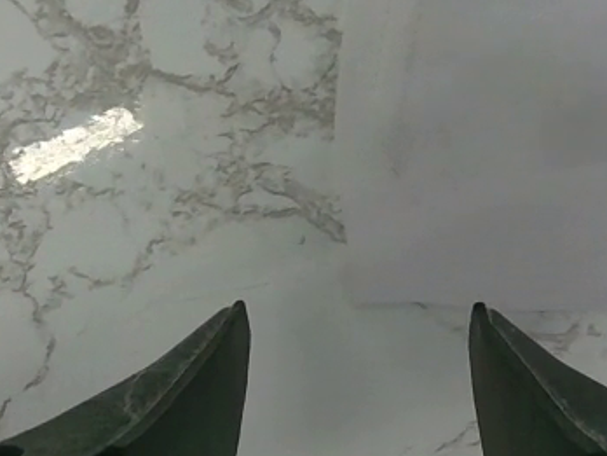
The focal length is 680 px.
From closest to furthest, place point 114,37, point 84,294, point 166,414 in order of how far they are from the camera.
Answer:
point 166,414 → point 114,37 → point 84,294

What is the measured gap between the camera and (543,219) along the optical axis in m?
0.18

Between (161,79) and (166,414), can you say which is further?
(161,79)

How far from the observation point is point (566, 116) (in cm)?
16.9

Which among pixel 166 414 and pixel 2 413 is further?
pixel 2 413

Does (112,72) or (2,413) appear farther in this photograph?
(2,413)

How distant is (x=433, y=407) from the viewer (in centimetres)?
19.7

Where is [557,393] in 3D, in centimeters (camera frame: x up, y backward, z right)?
(-2.4, -9.4, 3.6)

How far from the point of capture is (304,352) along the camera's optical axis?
0.614ft

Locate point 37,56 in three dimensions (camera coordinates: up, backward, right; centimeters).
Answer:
(3.8, -15.5, -5.8)

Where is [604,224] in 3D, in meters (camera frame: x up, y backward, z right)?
(0.001, -0.180, 0.083)

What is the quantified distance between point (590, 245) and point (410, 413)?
0.231 ft

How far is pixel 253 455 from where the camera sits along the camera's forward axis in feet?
0.65

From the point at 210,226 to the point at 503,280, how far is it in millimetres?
80

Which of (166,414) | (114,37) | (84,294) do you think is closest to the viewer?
(166,414)

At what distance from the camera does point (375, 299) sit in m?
0.18

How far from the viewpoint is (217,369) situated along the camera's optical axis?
0.409 feet

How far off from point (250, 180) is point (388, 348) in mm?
61

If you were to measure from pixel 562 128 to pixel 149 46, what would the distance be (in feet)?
0.34

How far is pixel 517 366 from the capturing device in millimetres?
107

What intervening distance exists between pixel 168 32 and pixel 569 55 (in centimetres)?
9.6

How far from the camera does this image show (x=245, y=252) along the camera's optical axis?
175mm
